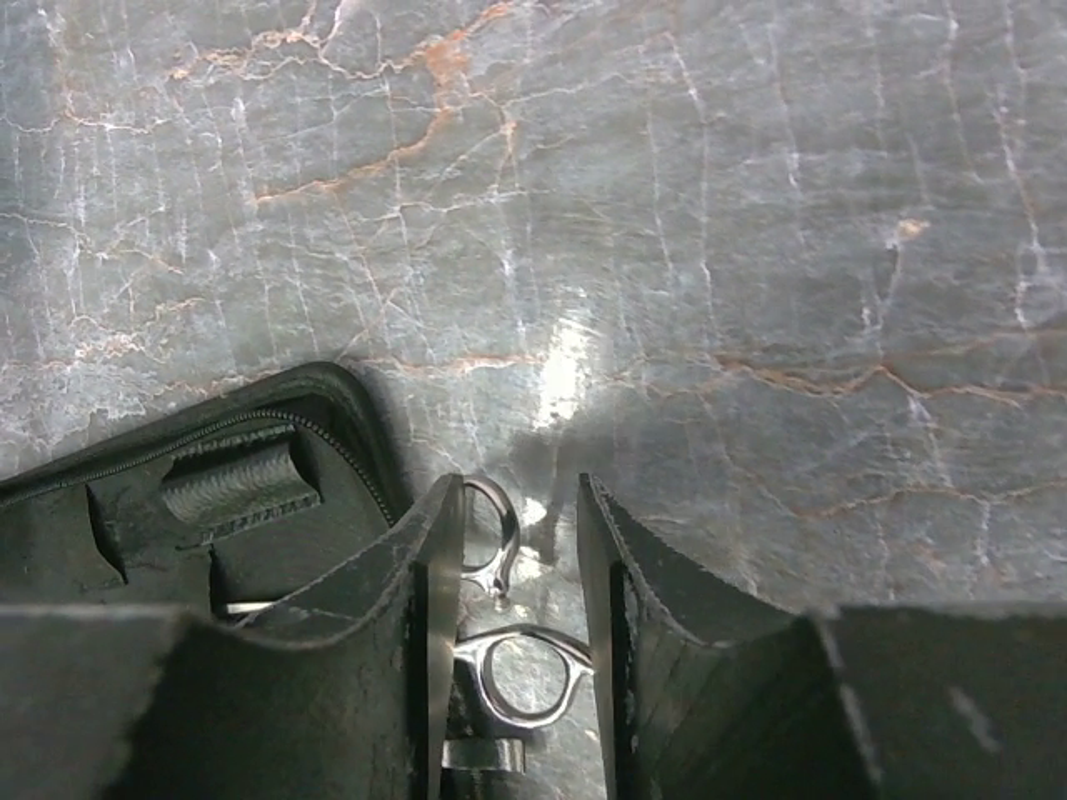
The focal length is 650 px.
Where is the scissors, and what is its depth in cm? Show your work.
Position in the image: (490, 575)
Edge pixels: (515, 624), (538, 728)
Span in pixels = sqrt((538 - 515)**2 + (728 - 624)**2) = 107 px
Real span ~ 2.9 cm
Distance from the camera = focal length * real span / span in pixels = 650 * 2.9 / 107 = 17.6 cm
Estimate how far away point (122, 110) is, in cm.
19.6
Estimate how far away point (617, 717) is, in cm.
8.1
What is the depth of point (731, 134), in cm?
12.8
